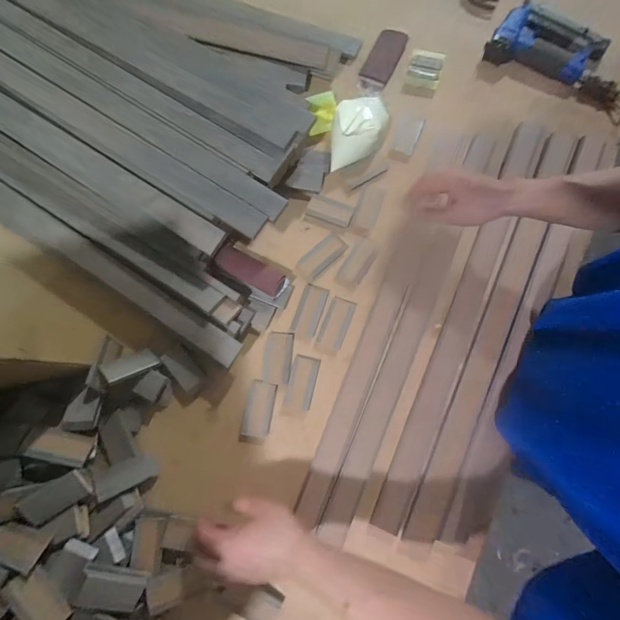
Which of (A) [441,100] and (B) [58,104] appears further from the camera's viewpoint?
(A) [441,100]

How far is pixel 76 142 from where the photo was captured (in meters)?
0.487

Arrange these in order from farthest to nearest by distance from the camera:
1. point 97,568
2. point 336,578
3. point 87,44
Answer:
1. point 87,44
2. point 97,568
3. point 336,578

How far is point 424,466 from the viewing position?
46.3 centimetres

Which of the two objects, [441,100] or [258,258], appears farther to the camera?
[441,100]

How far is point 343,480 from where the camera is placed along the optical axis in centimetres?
45.3

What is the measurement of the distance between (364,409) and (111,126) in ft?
1.952

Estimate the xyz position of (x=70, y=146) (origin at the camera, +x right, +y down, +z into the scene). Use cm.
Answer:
(-37.1, -25.3, 48.6)

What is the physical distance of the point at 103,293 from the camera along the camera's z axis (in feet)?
1.726

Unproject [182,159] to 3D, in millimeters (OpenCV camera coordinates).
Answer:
(-194, -231, 480)

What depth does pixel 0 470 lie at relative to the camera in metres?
0.419

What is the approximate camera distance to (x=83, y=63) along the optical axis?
0.536 m

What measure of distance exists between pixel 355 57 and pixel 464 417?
0.687 metres

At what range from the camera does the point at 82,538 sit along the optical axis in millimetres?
424

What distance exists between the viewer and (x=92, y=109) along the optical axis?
1.615ft

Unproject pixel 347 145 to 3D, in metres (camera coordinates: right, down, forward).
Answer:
(0.065, -0.282, 0.541)

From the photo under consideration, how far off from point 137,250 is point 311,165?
327mm

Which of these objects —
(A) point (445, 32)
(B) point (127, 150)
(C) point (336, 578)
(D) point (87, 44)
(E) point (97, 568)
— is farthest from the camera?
(A) point (445, 32)

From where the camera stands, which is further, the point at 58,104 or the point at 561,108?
the point at 561,108

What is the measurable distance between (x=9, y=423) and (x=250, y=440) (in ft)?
1.066

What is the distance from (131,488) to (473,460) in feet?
1.655

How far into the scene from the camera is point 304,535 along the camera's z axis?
14.63 inches

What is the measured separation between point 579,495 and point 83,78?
0.857 m
